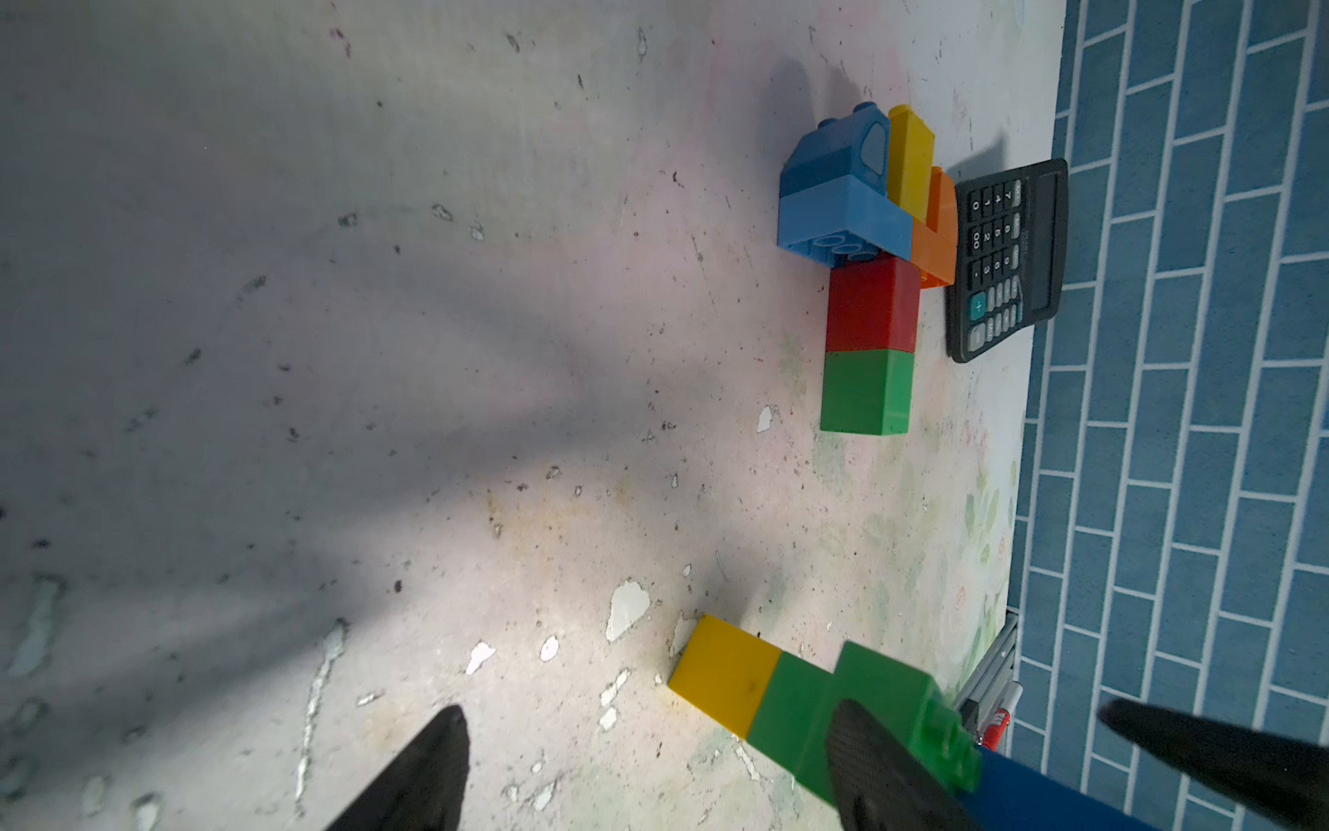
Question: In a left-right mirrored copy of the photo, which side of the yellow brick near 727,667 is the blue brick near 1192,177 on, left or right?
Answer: left

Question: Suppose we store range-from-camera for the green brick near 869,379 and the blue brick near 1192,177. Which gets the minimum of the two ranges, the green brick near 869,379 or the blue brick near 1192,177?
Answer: the green brick

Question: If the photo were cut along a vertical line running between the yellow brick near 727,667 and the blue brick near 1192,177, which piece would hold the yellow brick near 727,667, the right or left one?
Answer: left

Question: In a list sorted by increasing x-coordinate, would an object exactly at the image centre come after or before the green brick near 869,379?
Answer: before

